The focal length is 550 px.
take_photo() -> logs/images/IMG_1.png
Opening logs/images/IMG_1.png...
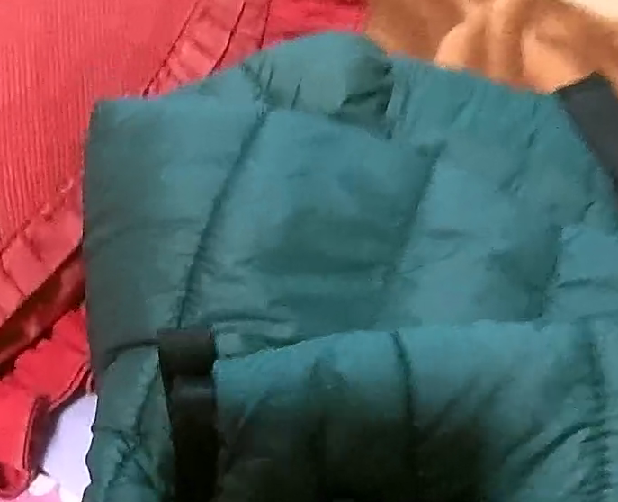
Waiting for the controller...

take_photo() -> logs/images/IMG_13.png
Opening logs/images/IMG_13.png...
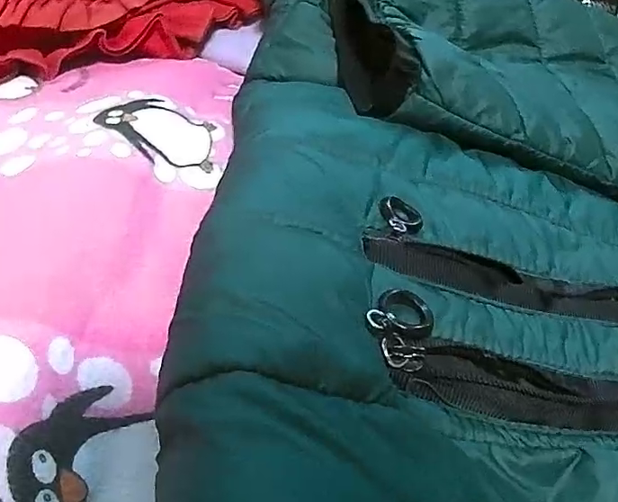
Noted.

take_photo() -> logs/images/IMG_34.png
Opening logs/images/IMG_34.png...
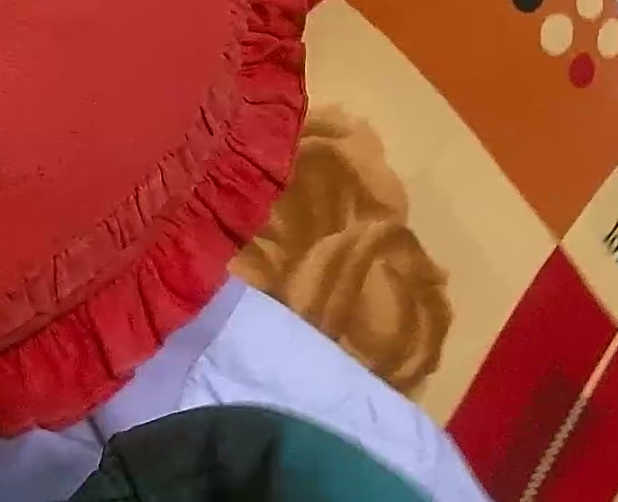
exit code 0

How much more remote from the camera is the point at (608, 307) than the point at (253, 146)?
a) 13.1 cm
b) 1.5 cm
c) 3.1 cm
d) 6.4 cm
a
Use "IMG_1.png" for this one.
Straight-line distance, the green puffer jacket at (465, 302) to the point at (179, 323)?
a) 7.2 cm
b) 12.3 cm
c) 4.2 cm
a
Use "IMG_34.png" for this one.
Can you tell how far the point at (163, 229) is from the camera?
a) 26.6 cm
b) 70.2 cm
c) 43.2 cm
a
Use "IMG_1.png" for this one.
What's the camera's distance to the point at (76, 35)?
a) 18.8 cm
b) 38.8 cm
a
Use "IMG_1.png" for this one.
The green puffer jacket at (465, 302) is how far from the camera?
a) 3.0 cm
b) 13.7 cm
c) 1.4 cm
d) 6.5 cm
b
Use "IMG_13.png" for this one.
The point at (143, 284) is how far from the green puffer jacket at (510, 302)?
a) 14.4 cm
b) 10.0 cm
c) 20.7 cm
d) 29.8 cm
b
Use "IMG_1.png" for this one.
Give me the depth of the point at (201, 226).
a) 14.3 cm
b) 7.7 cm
a
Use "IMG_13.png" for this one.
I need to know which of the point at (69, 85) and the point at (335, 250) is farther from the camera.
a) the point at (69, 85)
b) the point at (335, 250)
a
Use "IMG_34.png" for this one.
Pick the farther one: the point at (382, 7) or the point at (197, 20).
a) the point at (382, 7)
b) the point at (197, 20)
a
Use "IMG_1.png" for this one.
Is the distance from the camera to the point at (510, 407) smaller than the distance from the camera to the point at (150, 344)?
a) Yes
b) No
a
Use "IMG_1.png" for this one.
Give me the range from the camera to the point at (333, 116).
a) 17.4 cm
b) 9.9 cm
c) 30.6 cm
a
